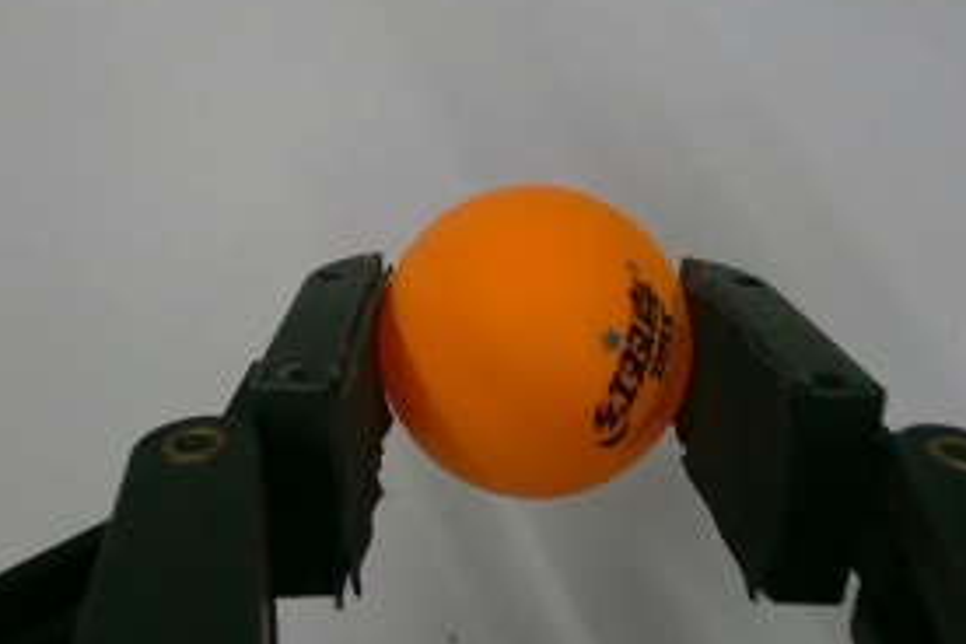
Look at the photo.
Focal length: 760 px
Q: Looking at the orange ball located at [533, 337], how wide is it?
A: about 0.035 meters
